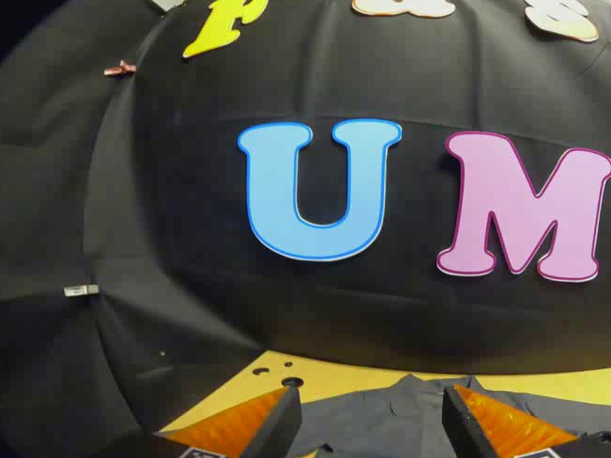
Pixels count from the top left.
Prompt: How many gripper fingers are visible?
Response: There are two gripper fingers visible.

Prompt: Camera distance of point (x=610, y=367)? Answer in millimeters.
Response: 375

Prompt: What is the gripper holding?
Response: Nothing, as far as can be seen.

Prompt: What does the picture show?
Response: Colourful cut-out letters, including a blue U and a pink M, are on a dark sheet above a yellow surface, with two orange-and-black gripper fingers at the bottom.

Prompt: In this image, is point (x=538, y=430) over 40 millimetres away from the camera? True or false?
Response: True.

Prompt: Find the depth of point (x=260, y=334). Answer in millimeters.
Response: 749

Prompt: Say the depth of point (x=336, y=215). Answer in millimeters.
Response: 574

